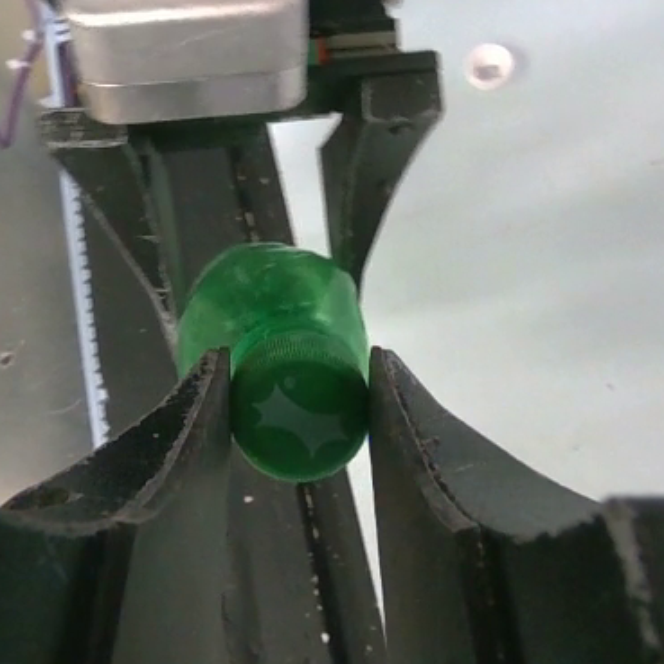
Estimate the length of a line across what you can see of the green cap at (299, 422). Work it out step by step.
True size ~ 3.0 cm
Edges: (299, 333), (299, 481)
Apparent size = 481 - 333 = 148 px
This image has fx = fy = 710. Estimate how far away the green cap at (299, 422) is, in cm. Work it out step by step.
Distance = focal length * true size / apparent size = 710 * 3.0 / 148 = 14.4 cm
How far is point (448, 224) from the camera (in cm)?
45.6
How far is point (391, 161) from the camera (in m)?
0.20
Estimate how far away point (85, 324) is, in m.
0.49
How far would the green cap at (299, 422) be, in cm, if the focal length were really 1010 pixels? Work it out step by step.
Distance = focal length * true size / apparent size = 1010 * 3.0 / 148 = 20.5 cm
